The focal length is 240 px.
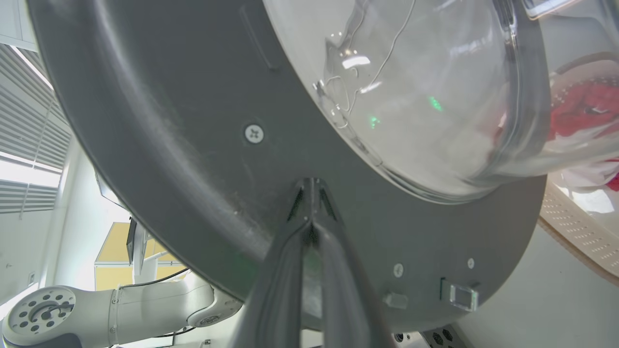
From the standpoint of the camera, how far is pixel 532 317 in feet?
1.468

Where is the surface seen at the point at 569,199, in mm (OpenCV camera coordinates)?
(481, 49, 415)

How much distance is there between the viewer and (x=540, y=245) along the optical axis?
45.6cm

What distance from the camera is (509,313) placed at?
48.2 centimetres

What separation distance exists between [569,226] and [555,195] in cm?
8.3

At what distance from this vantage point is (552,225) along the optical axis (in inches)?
14.35

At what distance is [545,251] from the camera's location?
448 mm

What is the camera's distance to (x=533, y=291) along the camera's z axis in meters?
0.454

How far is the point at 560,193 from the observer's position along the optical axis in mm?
427

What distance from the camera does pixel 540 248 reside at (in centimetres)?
45.4

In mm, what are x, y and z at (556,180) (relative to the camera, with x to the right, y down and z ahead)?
(470, 14, 431)

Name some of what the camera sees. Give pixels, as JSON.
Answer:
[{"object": "door", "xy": [193, 145]}]
